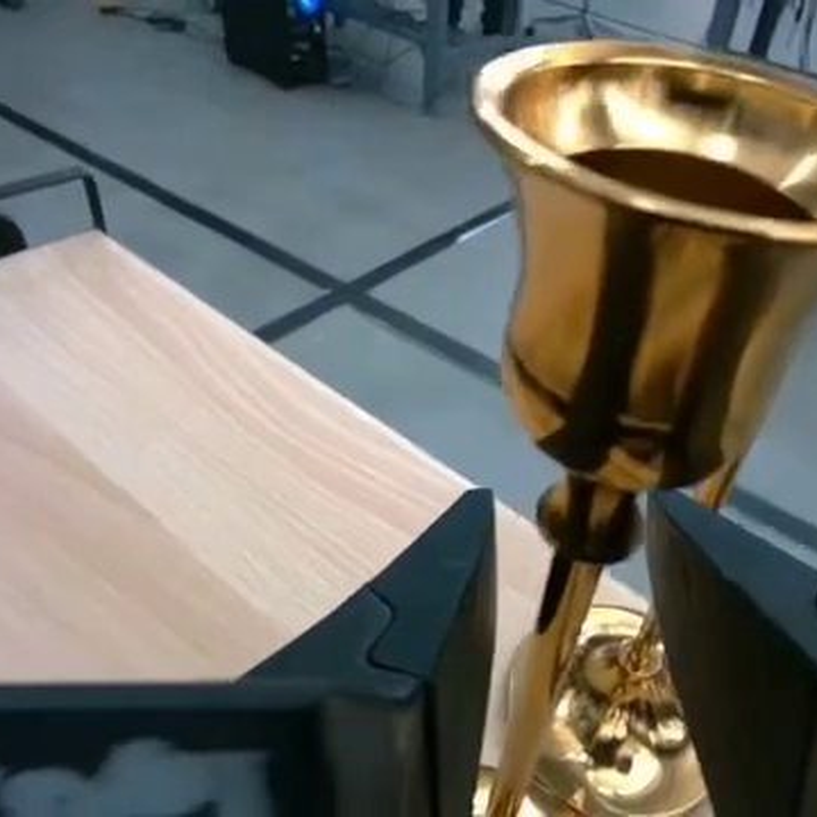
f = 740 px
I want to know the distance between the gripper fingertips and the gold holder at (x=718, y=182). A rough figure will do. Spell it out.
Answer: five centimetres
